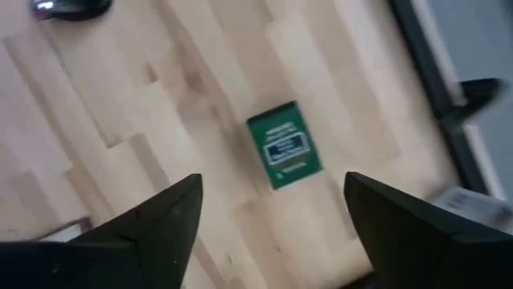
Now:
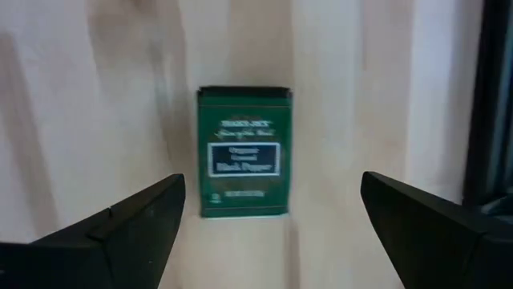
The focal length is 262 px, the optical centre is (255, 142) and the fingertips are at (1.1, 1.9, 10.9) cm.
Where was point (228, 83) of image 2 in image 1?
[261, 111]
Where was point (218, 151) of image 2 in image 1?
[270, 148]
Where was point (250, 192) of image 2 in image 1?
[297, 165]
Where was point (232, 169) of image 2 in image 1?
[281, 156]
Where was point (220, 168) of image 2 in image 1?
[275, 157]
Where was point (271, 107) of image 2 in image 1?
[289, 114]
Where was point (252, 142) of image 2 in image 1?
[287, 137]
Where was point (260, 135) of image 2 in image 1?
[289, 131]
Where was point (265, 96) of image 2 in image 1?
[284, 110]
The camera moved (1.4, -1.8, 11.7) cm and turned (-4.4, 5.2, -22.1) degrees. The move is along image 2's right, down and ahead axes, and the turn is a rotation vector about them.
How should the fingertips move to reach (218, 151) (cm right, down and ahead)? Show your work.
Match in image 1: (270, 148)
Lens distortion: small
With the camera's turn undone = (270, 148) rotated by (4.4, -5.2, 22.1) degrees = (247, 129)
Parallax in x = 247 - 218 = 29 px
Pixels from centre = 247 - 255 = -8 px
Depth = (focal length * move right - pixels from centre * move ahead) / parallax = (262 * 1.4 - (-8) * 11.7) / 29 = (366.8 - (-93.6)) / 29 = 460.4 / 29 = 15.9 cm
Right of the camera = (x - centre x) * depth / focal length = (218 - 255) * 15.9 / 262 = -2.2 cm
Down from the camera = (y - centre y) * depth / focal length = (151 - 142) * 15.9 / 262 = 0.5 cm
From the fingertips = (right, down, depth) - fingertips = (-2.2, 0.5, 15.9) - (1.1, 1.9, 10.9) = (-3.3, -1.4, 5.0) cm
Between the fingers? no
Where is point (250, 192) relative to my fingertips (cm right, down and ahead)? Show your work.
Match in image 1: (297, 165)
Lens distortion: small
With the camera's turn undone = (297, 165) rotated by (4.4, -5.2, 22.1) degrees = (266, 155)
Parallax in y = 155 - 192 = -37 px
Pixels from centre = 155 - 142 = 13 px
Depth = (focal length * move down - pixels from centre * move ahead) / parallax = (262 * (-1.8) - 13 * 11.7) / (-37) = (-471.6 - 152.1) / (-37) = -623.7 / (-37) = 16.9 cm
Right of the camera = (x - centre x) * depth / focal length = (250 - 255) * 16.9 / 262 = -0.3 cm
Down from the camera = (y - centre y) * depth / focal length = (192 - 142) * 16.9 / 262 = 3.2 cm
From the fingertips = (right, down, depth) - fingertips = (-0.3, 3.2, 16.9) - (1.1, 1.9, 10.9) = (-1.4, 1.3, 6.0) cm
Between the fingers? no
